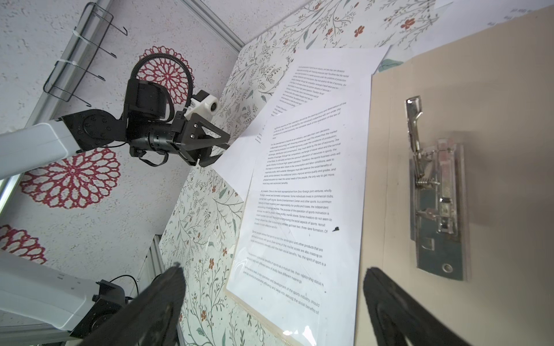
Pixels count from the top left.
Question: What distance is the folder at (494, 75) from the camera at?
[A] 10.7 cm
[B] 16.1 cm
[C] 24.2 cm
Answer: B

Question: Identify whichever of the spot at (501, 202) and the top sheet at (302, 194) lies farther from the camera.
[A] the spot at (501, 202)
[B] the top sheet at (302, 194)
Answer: B

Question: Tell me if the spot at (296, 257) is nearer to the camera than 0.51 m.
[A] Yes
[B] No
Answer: A

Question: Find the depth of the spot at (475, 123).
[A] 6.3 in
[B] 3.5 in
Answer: A

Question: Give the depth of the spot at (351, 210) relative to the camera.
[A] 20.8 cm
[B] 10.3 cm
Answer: A

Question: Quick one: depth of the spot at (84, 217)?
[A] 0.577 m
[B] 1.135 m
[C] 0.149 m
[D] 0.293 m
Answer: A

